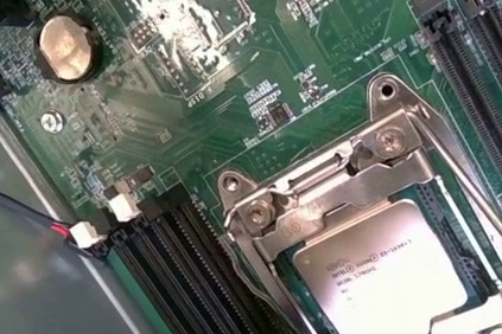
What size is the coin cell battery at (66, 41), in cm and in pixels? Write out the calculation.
Physical size: about 2.2 cm
Endpoints: (53, 16), (85, 79)
Size in the image = sqrt((85 - 53)^2 + (79 - 16)^2) = 71 px
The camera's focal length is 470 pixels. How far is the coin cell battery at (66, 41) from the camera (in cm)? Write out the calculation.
Depth = focal length * physical size / size in the image = 470 * 2.2 / 71 = 14.6 cm
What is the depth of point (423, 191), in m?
0.135
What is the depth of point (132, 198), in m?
0.154
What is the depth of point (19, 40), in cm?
16.3
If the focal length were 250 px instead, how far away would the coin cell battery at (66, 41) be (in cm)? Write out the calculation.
Depth = focal length * physical size / size in the image = 250 * 2.2 / 71 = 7.7 cm
